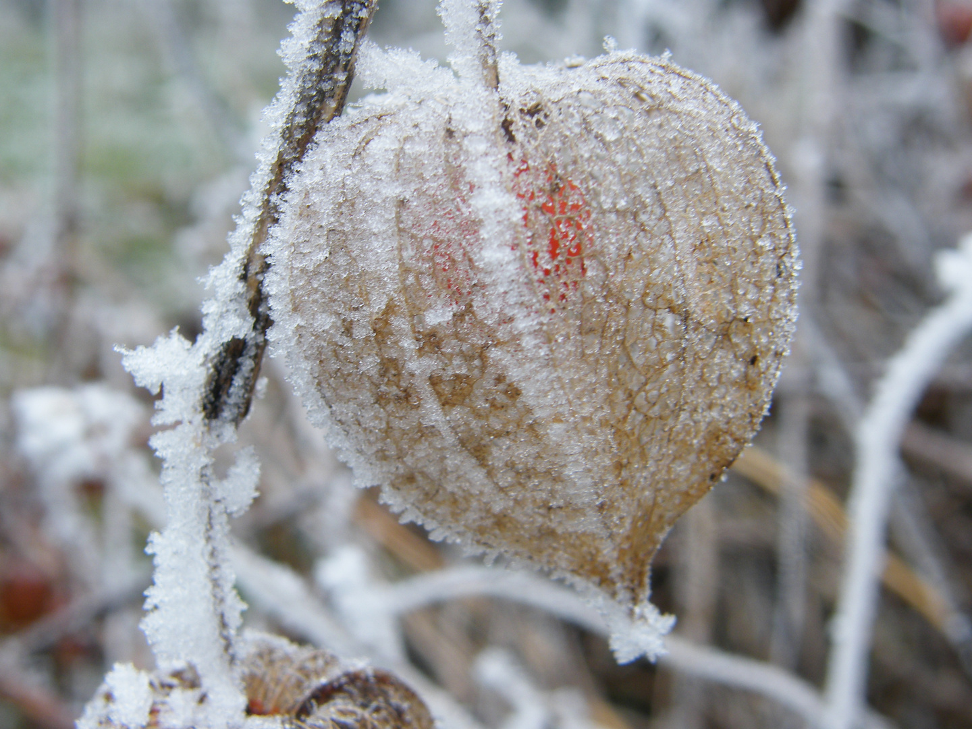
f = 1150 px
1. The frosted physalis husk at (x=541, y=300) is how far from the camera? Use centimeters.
approx. 9.6 centimeters
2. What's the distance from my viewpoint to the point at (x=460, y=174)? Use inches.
approx. 3.8 inches
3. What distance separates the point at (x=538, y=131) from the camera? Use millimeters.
approx. 100 millimeters
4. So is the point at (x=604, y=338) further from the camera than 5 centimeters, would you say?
yes
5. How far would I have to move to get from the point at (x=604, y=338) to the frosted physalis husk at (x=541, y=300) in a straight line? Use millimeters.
approx. 8 millimeters
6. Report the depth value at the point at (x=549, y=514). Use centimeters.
approx. 10.1 centimeters
